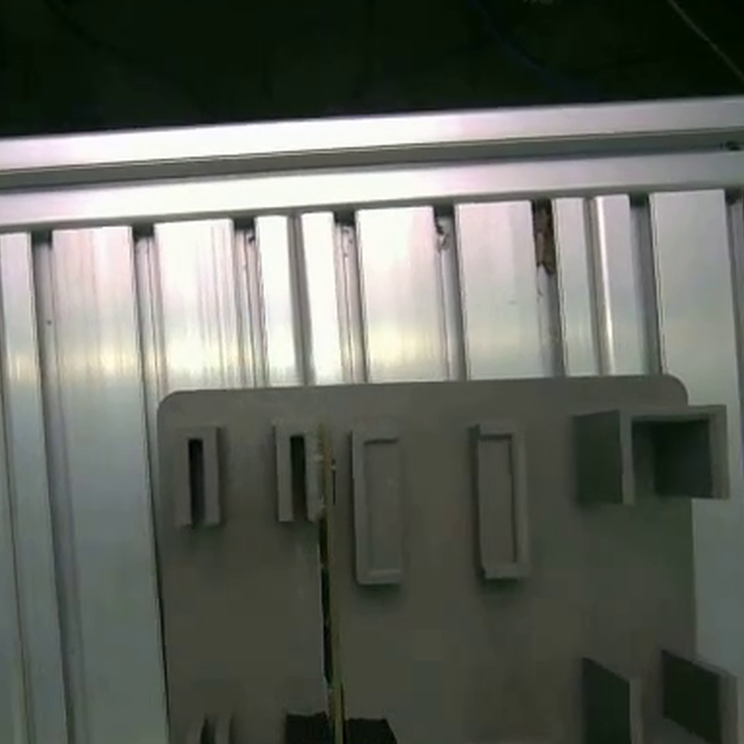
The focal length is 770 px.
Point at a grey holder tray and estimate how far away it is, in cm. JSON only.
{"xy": [514, 541], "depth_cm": 28.8}
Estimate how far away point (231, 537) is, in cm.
29.4
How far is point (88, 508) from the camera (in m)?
0.300
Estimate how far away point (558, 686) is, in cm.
29.7
